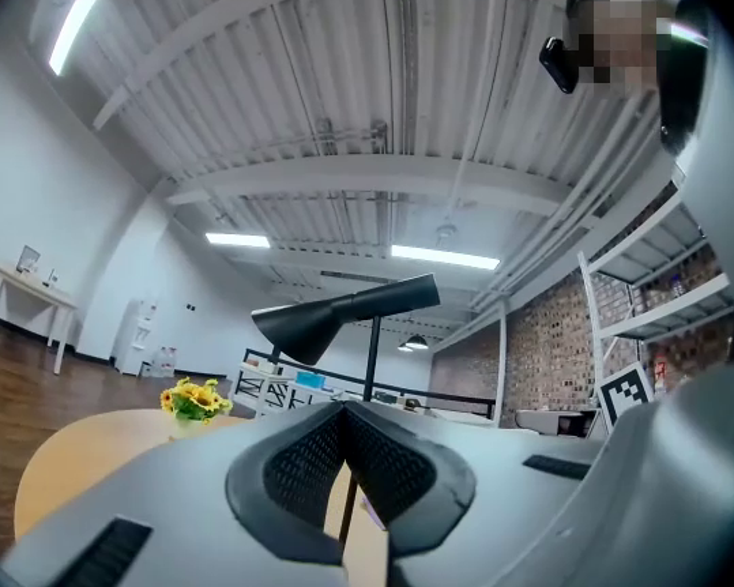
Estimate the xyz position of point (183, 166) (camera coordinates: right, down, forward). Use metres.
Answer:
(-2.446, -1.755, 1.922)

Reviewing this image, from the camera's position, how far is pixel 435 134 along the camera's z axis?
1.46 meters

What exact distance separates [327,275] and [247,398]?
8.451ft

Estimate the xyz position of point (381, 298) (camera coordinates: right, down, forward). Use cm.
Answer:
(2.1, 0.8, 28.5)

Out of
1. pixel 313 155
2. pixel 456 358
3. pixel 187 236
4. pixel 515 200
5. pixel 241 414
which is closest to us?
pixel 515 200

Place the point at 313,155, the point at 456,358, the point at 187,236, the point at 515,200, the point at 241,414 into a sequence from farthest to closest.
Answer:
the point at 456,358, the point at 187,236, the point at 241,414, the point at 313,155, the point at 515,200

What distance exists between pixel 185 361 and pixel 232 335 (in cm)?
133.5

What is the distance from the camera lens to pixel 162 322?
2.51 meters

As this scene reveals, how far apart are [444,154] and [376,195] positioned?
2.779 ft

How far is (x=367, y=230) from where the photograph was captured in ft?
9.28

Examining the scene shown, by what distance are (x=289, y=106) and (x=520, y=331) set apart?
3769 millimetres

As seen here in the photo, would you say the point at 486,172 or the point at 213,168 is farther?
the point at 213,168

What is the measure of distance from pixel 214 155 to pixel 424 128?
231.4 centimetres

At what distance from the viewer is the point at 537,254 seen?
1.98 meters

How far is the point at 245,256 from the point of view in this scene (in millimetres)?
3724

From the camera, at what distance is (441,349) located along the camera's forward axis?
541.1cm

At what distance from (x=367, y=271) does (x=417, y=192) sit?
72.01 inches

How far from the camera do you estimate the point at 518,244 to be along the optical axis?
7.878 feet

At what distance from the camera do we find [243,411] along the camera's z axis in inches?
98.60

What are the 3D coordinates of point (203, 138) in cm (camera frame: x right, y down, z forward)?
(-177.5, -176.4, 157.4)

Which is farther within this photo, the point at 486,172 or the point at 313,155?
the point at 313,155

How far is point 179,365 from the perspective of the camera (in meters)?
2.84

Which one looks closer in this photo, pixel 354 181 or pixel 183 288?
pixel 354 181
